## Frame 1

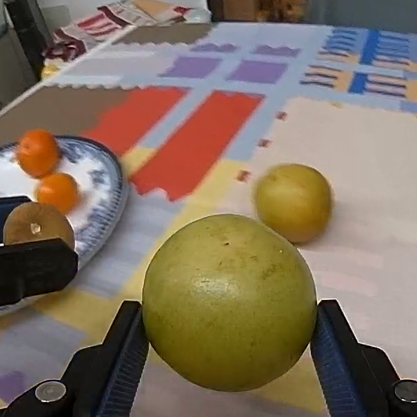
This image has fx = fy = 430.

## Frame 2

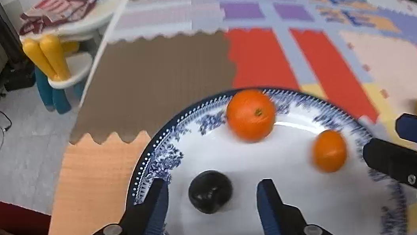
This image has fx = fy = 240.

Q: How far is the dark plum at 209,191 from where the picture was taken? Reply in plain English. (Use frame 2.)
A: Close to 15.0 centimeters.
